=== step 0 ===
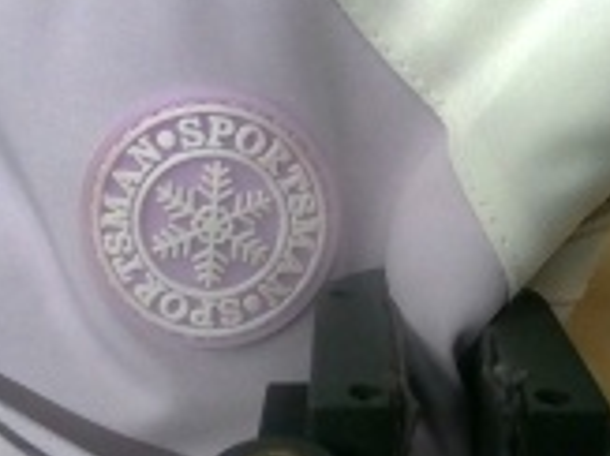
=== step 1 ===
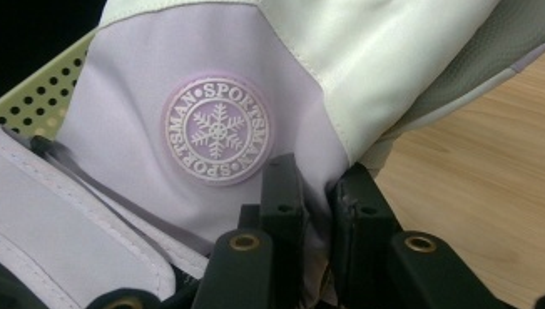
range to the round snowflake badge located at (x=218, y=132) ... 9.9 centimetres
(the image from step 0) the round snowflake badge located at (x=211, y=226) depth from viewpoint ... 9.8 centimetres
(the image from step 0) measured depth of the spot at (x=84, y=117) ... 9.8 centimetres
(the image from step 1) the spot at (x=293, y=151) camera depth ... 10.8 centimetres
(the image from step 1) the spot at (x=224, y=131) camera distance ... 9.8 centimetres
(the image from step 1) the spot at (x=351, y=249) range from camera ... 7.8 centimetres
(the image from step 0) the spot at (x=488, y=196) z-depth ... 9.2 centimetres
